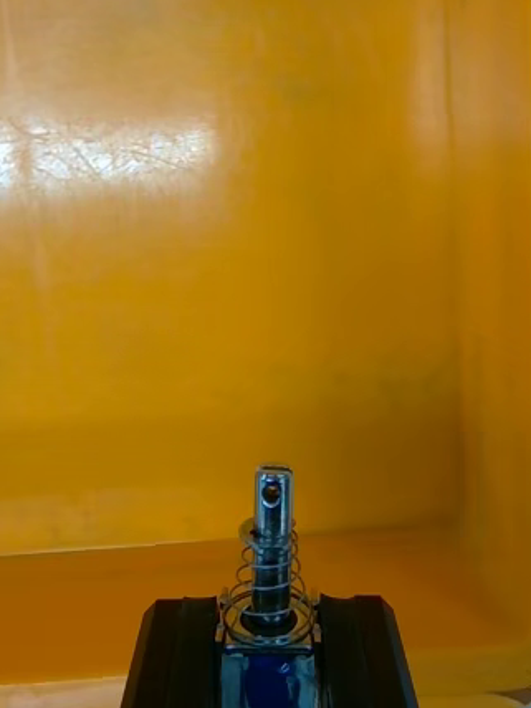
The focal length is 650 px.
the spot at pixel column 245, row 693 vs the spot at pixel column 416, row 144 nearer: The spot at pixel column 245, row 693.
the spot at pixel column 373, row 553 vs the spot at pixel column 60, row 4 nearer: The spot at pixel column 60, row 4.
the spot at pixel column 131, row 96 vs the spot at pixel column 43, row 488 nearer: The spot at pixel column 131, row 96.
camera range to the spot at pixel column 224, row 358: 9.7 inches.
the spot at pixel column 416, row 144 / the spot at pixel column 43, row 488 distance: 7.6 inches.
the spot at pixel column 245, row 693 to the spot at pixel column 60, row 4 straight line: 8.6 inches.
